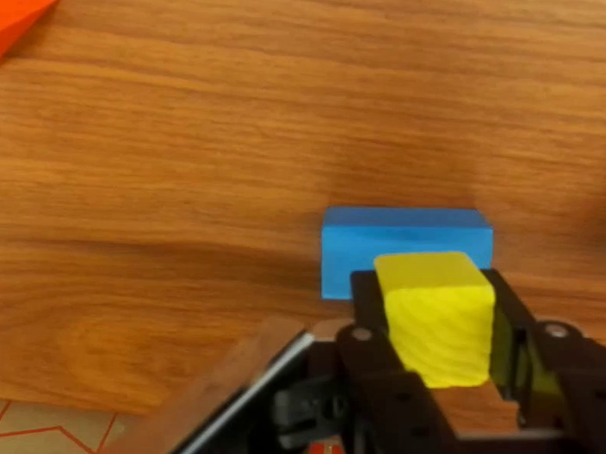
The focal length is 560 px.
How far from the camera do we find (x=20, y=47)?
0.755 ft

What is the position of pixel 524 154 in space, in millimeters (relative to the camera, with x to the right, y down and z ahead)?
(90, -29, 224)

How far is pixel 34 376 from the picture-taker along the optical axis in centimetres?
27.8

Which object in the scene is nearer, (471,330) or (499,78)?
(471,330)

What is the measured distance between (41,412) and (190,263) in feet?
0.361

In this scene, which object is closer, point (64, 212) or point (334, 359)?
point (334, 359)

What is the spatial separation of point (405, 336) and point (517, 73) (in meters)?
0.123

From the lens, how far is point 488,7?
20.9cm

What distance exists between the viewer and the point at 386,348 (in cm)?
11.9

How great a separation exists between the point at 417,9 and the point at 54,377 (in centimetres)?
23.3

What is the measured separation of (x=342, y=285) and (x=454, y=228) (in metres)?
0.048

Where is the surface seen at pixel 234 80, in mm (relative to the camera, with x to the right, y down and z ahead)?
(-27, -58, 226)

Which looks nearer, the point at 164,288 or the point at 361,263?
the point at 361,263

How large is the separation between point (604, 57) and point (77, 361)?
0.865 feet

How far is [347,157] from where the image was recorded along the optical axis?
0.232 metres

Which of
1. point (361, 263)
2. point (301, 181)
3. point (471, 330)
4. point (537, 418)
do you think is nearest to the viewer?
point (537, 418)

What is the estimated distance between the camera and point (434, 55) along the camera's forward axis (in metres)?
0.216

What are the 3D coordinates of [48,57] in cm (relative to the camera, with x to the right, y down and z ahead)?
(-9.9, -6.6, 23.0)

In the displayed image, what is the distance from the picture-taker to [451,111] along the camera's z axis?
0.222 metres

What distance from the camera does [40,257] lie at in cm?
25.8

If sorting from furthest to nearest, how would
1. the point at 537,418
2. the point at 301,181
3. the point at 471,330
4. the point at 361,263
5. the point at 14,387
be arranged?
1. the point at 14,387
2. the point at 301,181
3. the point at 361,263
4. the point at 471,330
5. the point at 537,418

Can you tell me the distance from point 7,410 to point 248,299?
13.3 cm

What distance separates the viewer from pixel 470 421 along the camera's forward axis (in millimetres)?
270
